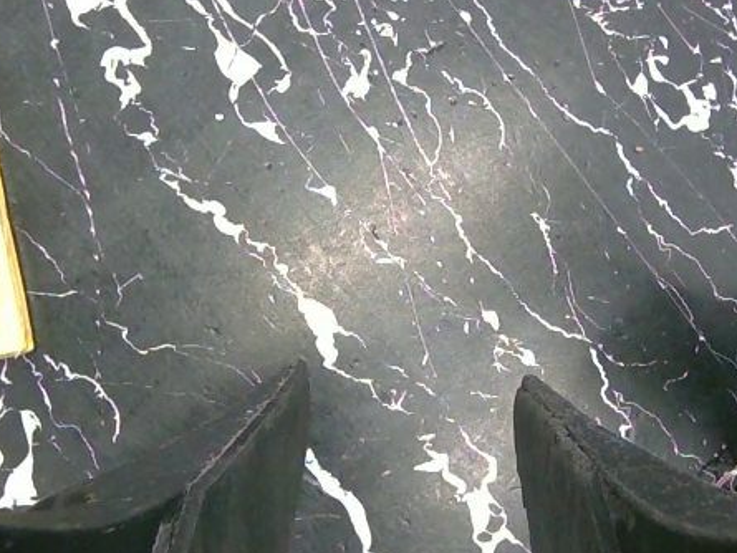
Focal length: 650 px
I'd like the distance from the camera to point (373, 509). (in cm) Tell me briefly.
Depth: 24.9 cm.
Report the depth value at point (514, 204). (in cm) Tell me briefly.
Its depth is about 26.9 cm.
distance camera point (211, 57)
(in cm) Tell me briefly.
Looks like 26.2 cm.
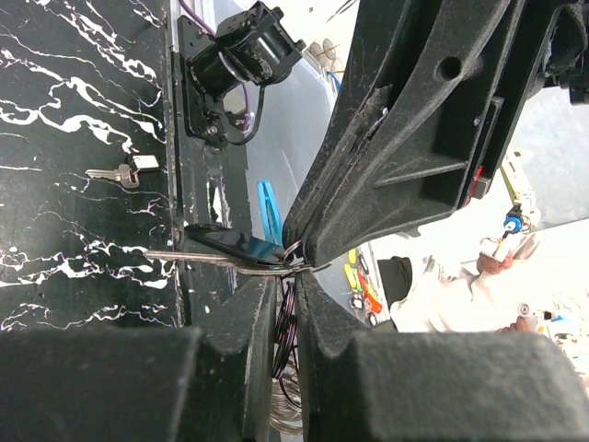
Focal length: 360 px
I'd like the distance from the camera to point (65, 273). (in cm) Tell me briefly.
Depth: 28.7 cm.
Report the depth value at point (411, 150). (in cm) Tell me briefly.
Its depth is about 14.0 cm.
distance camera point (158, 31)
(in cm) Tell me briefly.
Looks like 47.0 cm.
